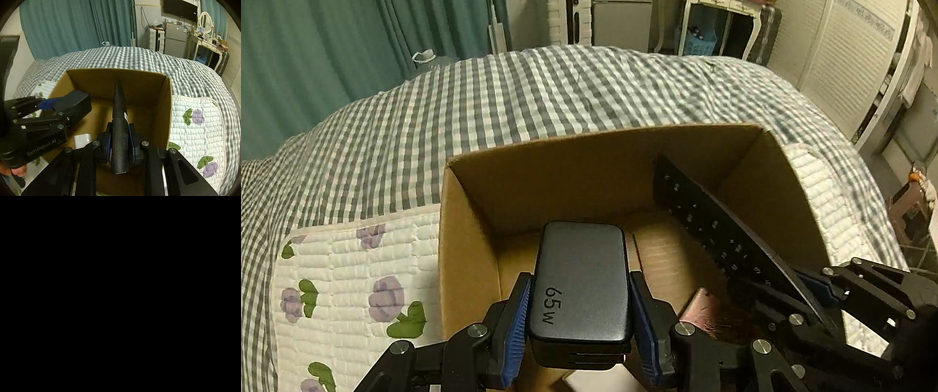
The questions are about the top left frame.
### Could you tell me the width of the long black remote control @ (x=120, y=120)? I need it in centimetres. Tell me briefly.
From the image, the width of the long black remote control @ (x=120, y=120) is estimated at 1.8cm.

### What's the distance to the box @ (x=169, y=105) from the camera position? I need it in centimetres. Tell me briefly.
Seen from the camera, the box @ (x=169, y=105) lies at a depth of 11.5cm.

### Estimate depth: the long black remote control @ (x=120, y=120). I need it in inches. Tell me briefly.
Looking through the camera, the long black remote control @ (x=120, y=120) is about 4.1in away.

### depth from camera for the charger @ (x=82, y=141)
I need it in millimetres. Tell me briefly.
The estimated depth of the charger @ (x=82, y=141) from the camera is 180mm.

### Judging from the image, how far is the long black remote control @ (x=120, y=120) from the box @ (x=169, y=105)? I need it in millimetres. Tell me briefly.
The 3D distance between the long black remote control @ (x=120, y=120) and the box @ (x=169, y=105) comes to 70mm.

